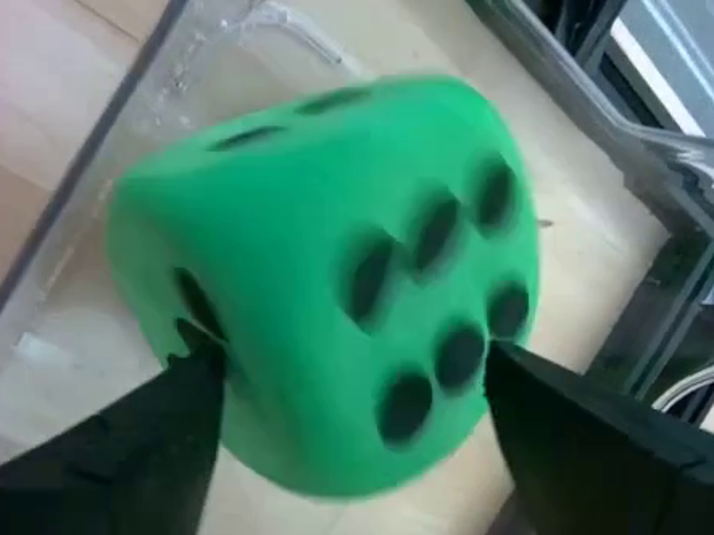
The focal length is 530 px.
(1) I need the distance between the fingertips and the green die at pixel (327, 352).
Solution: 2.1 cm
